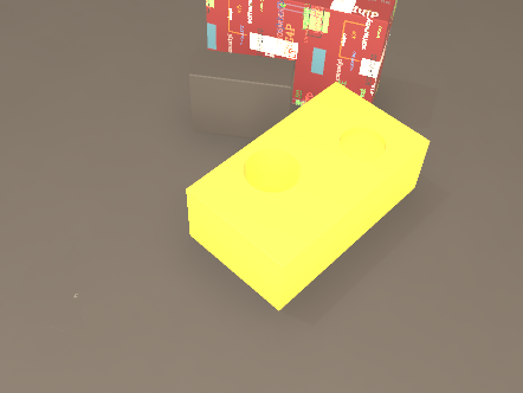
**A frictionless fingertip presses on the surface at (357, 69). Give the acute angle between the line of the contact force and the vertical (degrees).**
90

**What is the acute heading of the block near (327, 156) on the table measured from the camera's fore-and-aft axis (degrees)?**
42

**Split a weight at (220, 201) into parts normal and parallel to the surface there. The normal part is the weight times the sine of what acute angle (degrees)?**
90

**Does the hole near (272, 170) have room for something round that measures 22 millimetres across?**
yes

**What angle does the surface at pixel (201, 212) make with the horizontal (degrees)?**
90

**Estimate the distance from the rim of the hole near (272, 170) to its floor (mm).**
42

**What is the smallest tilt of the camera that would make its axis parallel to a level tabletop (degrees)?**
51

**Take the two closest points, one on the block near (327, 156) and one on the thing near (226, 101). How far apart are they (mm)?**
14

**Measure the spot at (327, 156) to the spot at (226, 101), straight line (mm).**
101

